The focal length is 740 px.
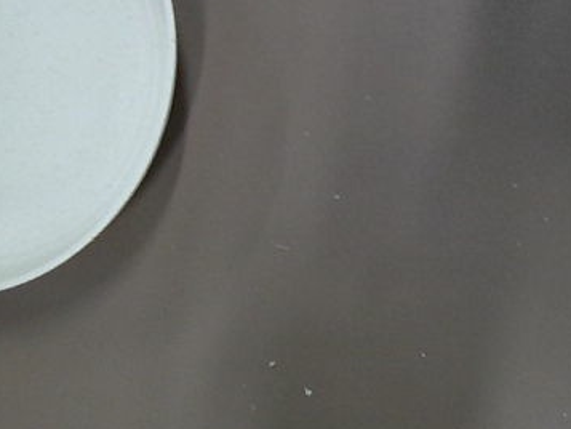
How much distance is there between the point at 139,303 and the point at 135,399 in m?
0.042

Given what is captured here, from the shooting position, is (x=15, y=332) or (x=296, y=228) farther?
(x=15, y=332)

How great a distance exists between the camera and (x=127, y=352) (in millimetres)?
335

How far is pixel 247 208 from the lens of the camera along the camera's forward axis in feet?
1.064

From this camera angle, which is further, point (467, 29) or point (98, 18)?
point (98, 18)

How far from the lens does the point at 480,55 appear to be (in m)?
0.301

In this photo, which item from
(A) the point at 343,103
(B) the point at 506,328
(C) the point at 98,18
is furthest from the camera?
(C) the point at 98,18

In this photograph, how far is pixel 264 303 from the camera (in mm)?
320

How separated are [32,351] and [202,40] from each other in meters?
0.158

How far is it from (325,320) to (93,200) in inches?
4.53

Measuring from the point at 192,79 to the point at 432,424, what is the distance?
18.1cm

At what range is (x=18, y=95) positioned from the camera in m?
0.354

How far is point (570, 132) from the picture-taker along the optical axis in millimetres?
290

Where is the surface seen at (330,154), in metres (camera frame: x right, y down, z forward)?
(0.019, -0.026, 0.316)

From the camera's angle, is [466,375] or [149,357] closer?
[466,375]

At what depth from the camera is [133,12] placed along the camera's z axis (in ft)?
1.116

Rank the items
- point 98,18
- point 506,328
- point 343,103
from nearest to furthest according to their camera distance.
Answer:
point 506,328 → point 343,103 → point 98,18

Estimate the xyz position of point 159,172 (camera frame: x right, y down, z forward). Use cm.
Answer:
(-5.5, -1.9, 33.7)

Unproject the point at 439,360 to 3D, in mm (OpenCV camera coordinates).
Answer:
(63, 60, 299)

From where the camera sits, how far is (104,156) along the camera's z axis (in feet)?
1.115

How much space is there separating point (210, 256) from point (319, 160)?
63 millimetres

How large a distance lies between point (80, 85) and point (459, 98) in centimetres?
16.9

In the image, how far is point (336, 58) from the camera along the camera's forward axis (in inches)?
12.50
